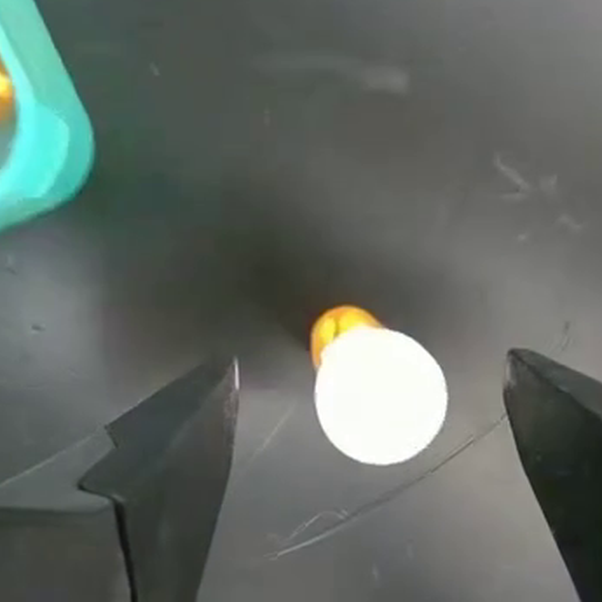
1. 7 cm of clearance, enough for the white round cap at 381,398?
yep
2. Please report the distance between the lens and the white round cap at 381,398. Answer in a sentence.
By my estimate, the white round cap at 381,398 is 12.5 cm from the camera.
